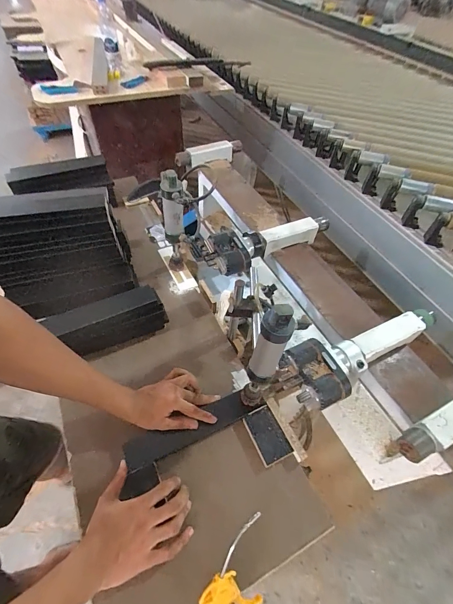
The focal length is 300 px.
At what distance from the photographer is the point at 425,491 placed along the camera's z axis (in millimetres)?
1257

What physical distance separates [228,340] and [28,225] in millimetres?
505

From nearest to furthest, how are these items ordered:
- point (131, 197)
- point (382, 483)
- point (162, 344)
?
point (162, 344), point (382, 483), point (131, 197)

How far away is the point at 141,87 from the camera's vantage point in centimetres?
115.3

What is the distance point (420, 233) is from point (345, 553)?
1.24 m

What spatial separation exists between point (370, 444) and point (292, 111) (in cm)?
164.3

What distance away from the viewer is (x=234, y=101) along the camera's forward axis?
74.23 inches

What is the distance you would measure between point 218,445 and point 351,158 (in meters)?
1.31

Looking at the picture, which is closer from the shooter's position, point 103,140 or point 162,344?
point 162,344

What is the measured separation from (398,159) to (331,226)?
1.250 ft

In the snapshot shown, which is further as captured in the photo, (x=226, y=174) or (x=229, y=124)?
(x=229, y=124)

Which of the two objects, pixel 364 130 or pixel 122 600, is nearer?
pixel 122 600

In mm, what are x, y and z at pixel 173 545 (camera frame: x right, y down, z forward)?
(-80, 366, 445)

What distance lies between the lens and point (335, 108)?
1532 mm

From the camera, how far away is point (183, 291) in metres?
0.81

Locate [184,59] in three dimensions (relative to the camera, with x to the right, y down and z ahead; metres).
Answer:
(-0.190, -1.084, 1.323)

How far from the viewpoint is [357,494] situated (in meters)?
1.23

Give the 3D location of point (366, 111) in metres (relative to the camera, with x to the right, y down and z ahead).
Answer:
(0.738, -1.003, 1.554)

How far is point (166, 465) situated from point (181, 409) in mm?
102

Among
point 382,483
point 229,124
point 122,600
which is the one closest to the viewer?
point 122,600

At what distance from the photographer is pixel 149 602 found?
0.43 metres

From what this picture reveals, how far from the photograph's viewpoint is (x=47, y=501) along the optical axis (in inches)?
48.30

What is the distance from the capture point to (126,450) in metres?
0.55
